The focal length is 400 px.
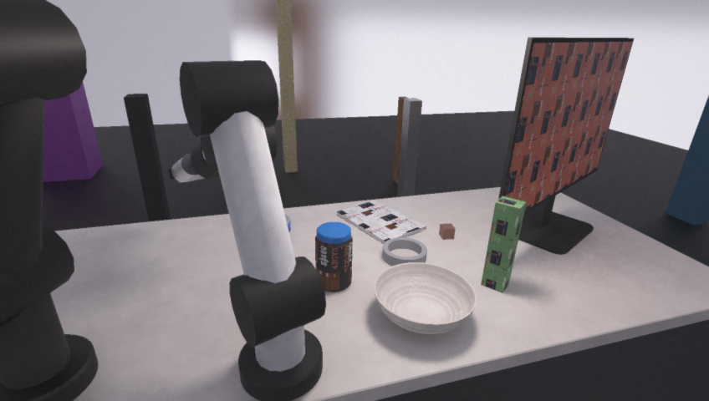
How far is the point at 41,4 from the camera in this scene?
1.272 feet

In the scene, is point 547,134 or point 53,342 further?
point 547,134

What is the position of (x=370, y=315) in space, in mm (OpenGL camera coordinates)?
(29, -208, -717)

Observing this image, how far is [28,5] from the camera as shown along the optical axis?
1.223 ft

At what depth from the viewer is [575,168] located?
40.91 inches

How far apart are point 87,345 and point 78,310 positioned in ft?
0.52

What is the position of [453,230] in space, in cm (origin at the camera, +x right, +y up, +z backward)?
(24.3, -7.3, -97.5)

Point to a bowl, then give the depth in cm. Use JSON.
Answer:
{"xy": [425, 297], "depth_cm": 75.9}

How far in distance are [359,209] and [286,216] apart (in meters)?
0.21

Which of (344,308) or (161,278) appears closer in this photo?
(344,308)

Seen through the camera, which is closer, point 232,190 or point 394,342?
point 232,190

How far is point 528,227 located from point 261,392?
78.4 centimetres

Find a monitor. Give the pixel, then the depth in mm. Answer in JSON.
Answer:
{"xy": [560, 129], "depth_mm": 882}

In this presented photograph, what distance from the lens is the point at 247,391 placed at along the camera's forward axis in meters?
0.56

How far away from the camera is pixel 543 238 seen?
0.98 m

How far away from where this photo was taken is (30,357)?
50.8 centimetres

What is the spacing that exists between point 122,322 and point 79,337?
0.277 feet

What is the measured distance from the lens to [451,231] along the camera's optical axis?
97.6cm

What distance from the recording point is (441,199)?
1.22 metres

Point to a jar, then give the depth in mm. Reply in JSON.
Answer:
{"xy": [334, 256], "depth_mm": 737}
